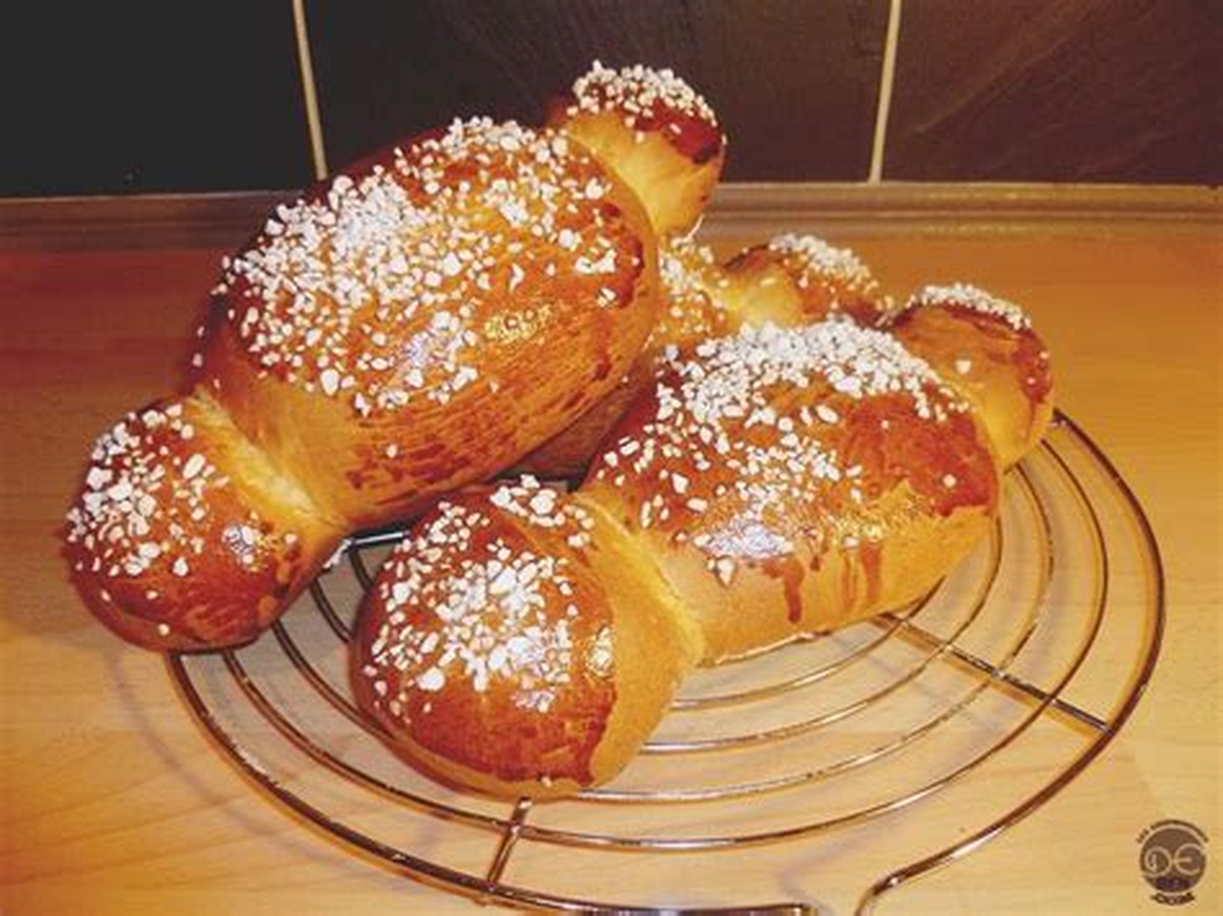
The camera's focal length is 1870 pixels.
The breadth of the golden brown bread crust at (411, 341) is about 0.107 metres.
